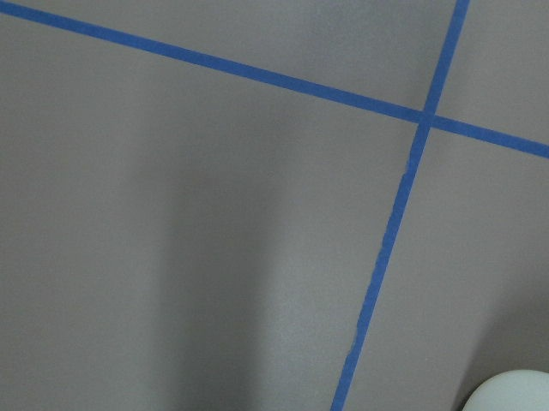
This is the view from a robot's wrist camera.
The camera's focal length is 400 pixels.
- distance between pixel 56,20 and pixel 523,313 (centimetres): 45.9
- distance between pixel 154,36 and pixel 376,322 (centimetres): 30.2
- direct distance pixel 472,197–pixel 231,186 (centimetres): 19.7
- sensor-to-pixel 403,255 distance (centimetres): 32.9
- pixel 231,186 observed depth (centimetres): 33.3
